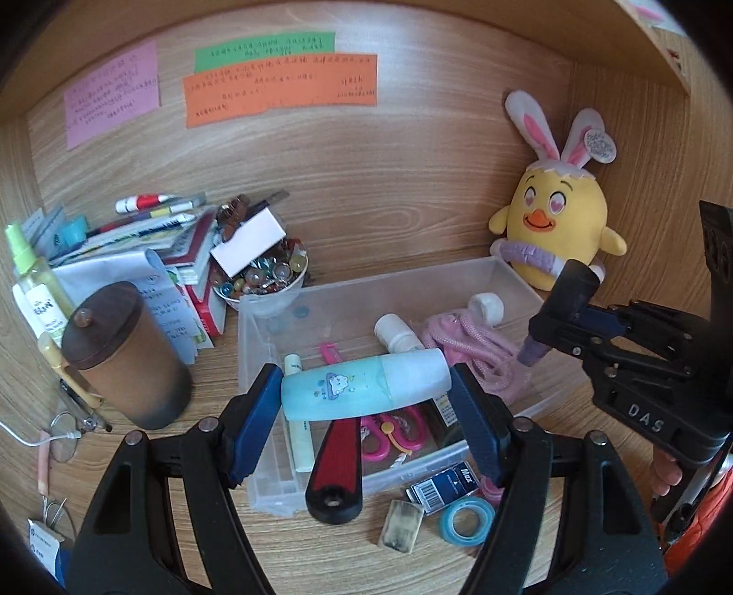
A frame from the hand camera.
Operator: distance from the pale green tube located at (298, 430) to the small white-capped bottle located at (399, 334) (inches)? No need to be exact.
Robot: 5 in
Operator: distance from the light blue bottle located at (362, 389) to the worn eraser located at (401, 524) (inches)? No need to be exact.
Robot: 5 in
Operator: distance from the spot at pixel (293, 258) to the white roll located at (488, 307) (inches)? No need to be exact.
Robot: 8 in
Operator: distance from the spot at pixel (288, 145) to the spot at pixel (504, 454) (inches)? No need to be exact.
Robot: 12 in
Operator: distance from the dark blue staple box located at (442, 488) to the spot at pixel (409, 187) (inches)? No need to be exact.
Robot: 13 in
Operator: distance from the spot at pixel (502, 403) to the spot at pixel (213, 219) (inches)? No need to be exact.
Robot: 12 in
